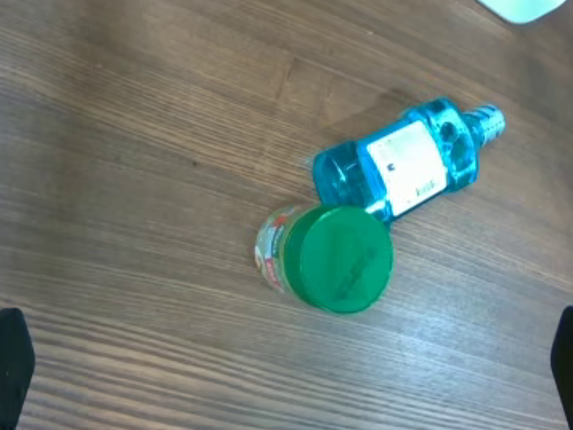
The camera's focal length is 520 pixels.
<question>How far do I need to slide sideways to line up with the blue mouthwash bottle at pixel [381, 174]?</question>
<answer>Right by 6.4 cm</answer>
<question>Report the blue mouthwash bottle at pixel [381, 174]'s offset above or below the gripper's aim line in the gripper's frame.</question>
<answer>Down by 11.4 cm</answer>
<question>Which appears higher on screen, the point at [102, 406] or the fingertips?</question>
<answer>The fingertips</answer>
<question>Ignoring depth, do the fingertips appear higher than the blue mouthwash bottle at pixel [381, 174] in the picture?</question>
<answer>No</answer>
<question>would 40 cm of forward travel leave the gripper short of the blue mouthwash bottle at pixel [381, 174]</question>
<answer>No</answer>
